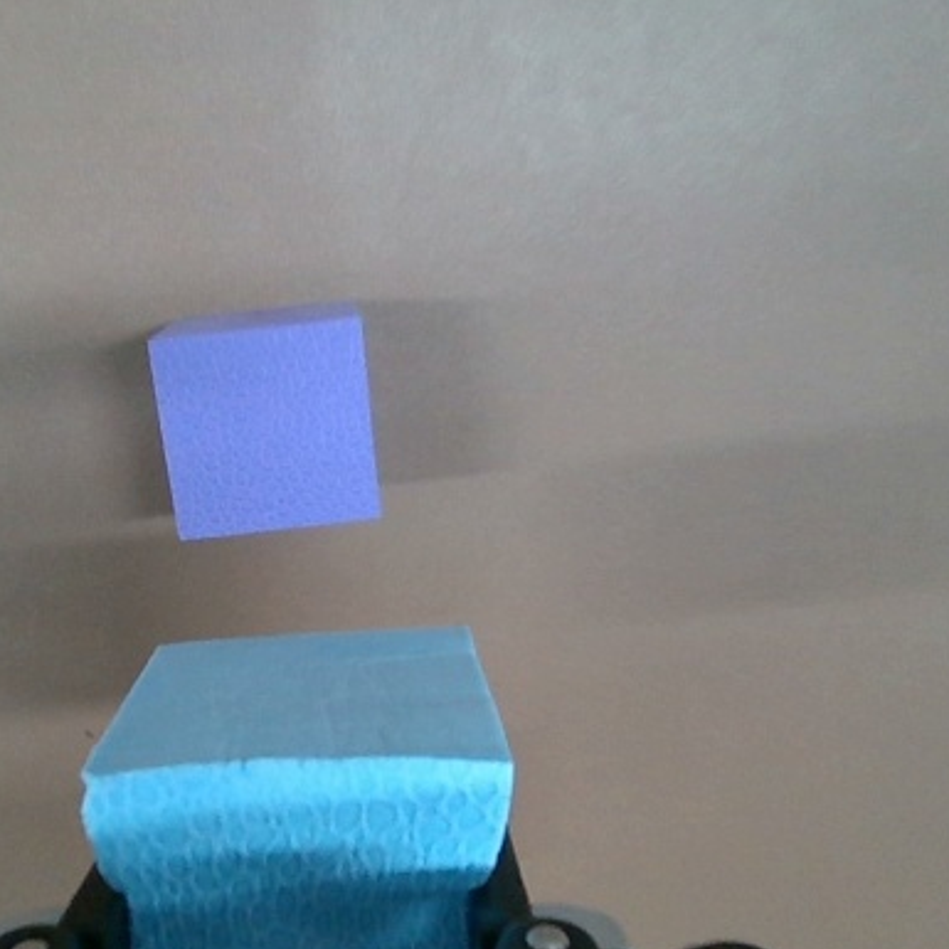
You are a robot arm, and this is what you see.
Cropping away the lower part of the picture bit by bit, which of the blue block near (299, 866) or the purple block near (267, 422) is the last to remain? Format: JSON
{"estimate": "the purple block"}
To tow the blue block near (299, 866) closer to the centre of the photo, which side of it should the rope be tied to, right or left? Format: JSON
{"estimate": "right"}
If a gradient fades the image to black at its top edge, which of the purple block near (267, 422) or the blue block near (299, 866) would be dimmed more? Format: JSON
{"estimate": "the purple block"}
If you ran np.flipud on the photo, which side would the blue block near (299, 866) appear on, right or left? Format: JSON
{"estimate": "left"}
